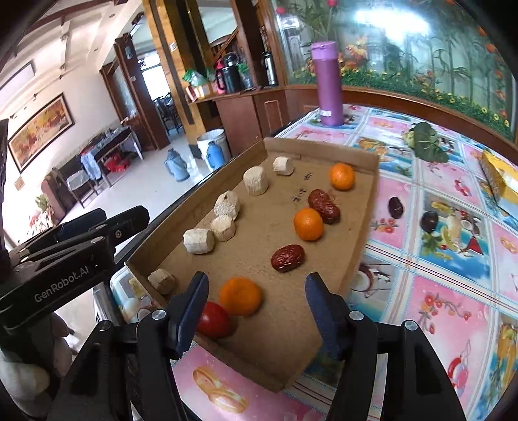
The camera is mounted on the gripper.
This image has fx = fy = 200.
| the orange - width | 3.6 centimeters |
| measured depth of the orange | 15.1 centimeters |
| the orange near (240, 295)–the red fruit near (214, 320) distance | 2.9 centimeters |
